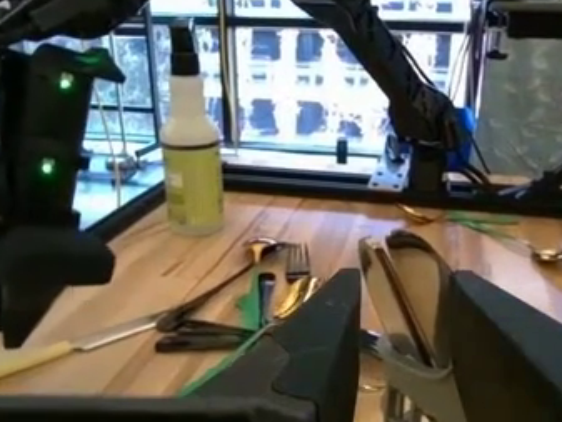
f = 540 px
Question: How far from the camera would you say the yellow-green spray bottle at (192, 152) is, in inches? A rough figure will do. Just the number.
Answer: 26

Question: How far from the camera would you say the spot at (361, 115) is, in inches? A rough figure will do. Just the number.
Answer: 135

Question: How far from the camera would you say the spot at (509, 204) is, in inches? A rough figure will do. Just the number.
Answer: 29

